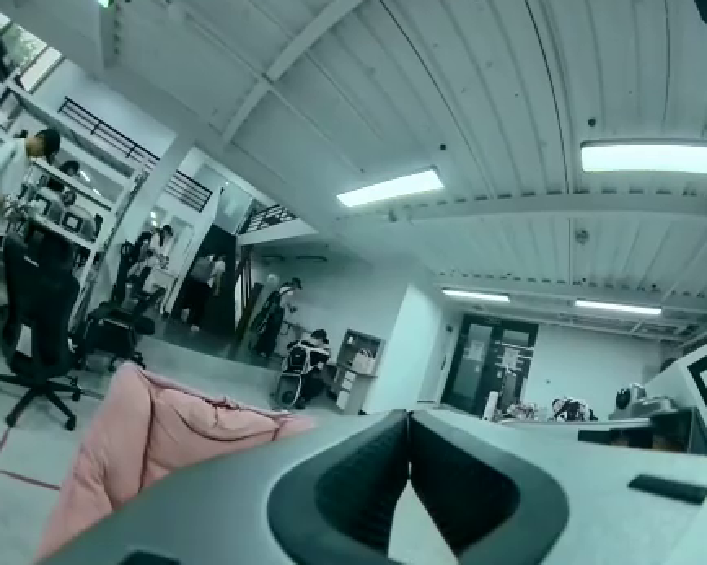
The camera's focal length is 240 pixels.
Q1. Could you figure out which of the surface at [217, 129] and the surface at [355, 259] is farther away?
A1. The surface at [355, 259].

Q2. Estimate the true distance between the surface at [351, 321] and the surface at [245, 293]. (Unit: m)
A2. 2.58m.

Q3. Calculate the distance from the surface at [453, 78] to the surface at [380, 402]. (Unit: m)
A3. 4.11m.

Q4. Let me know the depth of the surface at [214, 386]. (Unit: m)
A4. 2.77m.

